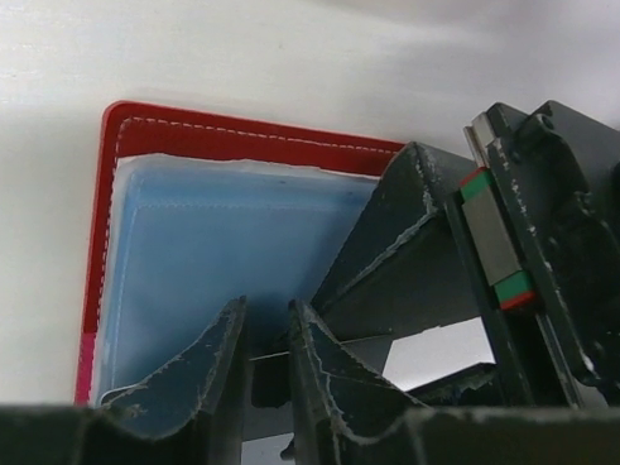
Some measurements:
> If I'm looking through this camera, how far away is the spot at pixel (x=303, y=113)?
15.0 centimetres
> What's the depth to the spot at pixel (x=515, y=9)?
18.3 centimetres
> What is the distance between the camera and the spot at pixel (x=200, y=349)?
10.3 centimetres
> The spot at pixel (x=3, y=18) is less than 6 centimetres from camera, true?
nope
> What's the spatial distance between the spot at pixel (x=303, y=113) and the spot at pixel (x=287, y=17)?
2.5 centimetres
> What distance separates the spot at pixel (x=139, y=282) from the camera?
13.1 centimetres
